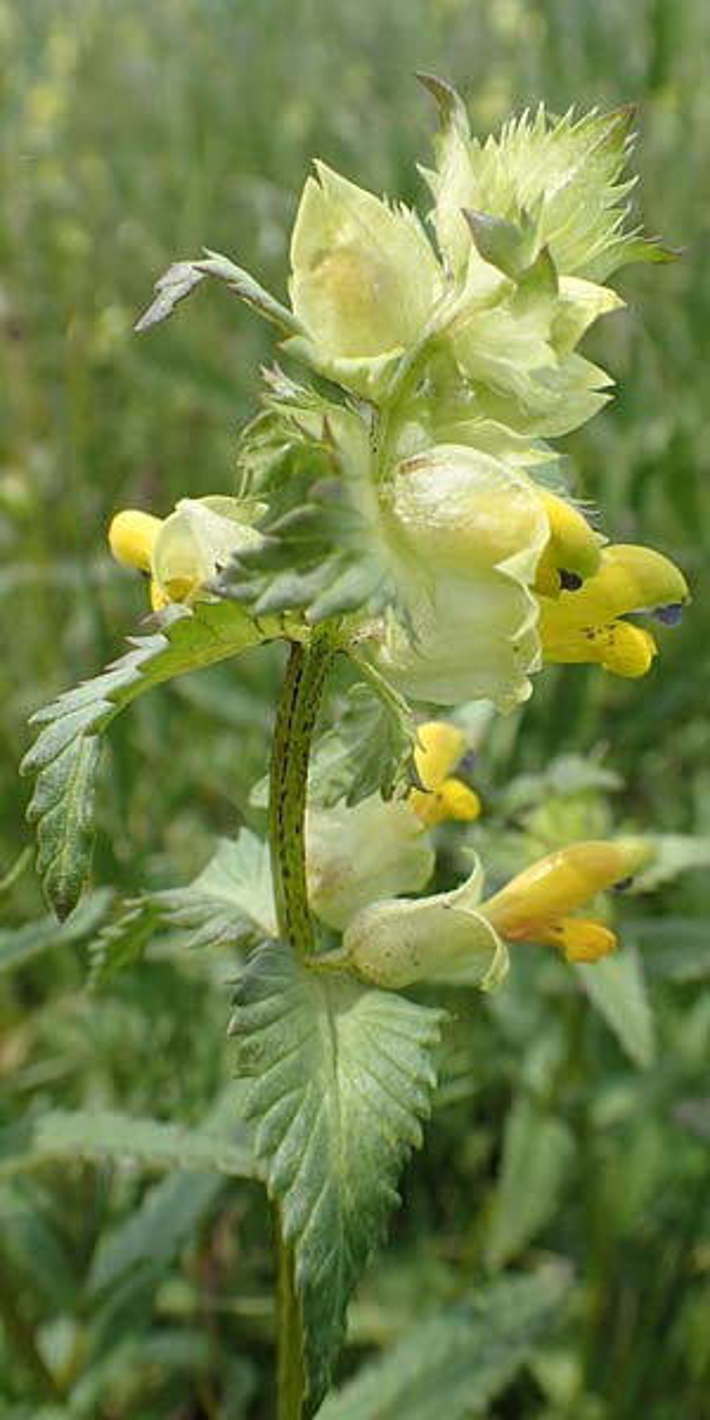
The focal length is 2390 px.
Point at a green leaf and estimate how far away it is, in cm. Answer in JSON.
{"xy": [332, 1120], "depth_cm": 15.7}
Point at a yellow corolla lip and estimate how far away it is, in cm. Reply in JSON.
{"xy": [566, 895], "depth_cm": 18.0}
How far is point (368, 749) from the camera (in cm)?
16.2
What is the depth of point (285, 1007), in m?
0.161
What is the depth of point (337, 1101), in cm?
15.9
